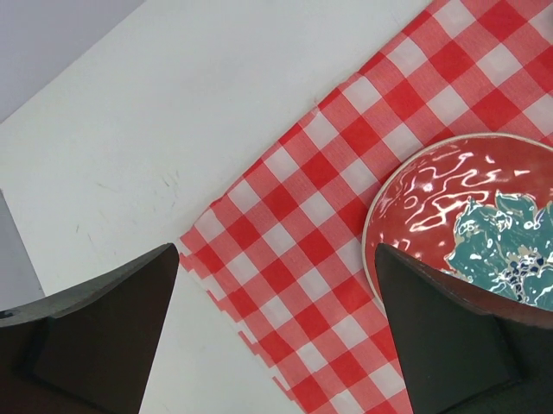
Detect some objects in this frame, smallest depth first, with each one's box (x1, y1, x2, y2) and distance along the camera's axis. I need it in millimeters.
1. red floral plate: [363, 134, 553, 310], 330 mm
2. red checkered cloth: [181, 0, 553, 414], 392 mm

